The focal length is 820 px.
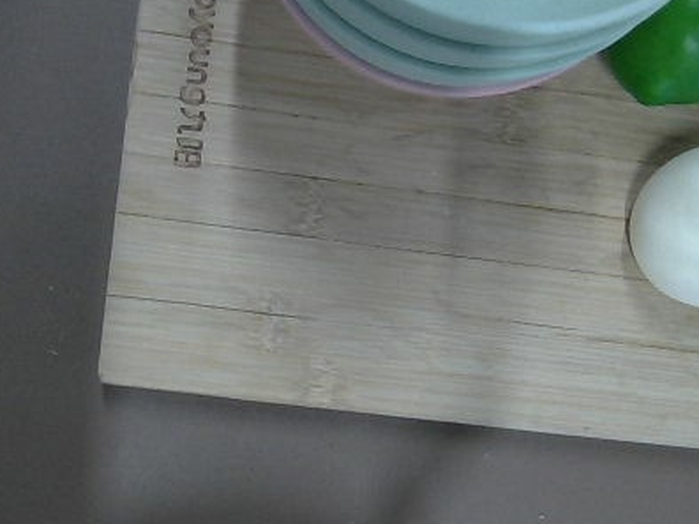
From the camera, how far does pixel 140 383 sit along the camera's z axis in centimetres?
29.8

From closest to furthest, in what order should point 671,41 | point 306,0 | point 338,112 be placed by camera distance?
1. point 306,0
2. point 671,41
3. point 338,112

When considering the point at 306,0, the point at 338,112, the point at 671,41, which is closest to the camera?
the point at 306,0

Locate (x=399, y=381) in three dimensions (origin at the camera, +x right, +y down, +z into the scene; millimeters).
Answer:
(19, 46, 313)

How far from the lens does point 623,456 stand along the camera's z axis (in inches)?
13.16

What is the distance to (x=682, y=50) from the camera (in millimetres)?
283

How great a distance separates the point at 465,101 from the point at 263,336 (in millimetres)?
116

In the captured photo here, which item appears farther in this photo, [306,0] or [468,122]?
[468,122]

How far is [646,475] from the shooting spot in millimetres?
336

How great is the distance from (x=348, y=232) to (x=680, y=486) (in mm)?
171

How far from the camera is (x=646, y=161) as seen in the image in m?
0.325

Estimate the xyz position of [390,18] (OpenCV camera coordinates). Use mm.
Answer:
(10, -62, 213)

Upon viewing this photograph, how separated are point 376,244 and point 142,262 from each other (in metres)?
0.088

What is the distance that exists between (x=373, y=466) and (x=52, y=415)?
12.7 centimetres

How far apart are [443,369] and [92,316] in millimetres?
136

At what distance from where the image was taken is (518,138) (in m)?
0.317

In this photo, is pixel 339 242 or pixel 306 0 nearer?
pixel 306 0

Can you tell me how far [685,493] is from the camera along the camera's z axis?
1.108 ft

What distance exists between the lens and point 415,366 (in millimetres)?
313

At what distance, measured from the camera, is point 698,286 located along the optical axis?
0.305 metres

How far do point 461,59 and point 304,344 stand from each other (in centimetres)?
12.8

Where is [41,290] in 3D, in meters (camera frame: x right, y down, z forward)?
(-0.118, 0.011, 0.304)
